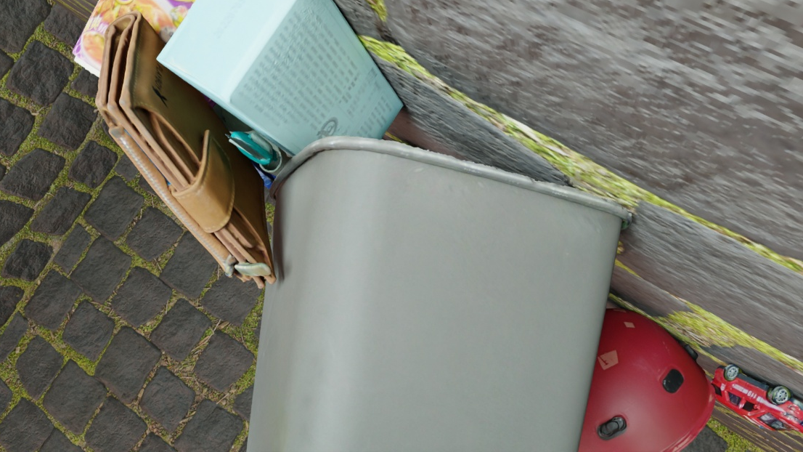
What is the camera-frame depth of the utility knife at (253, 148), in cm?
36.1
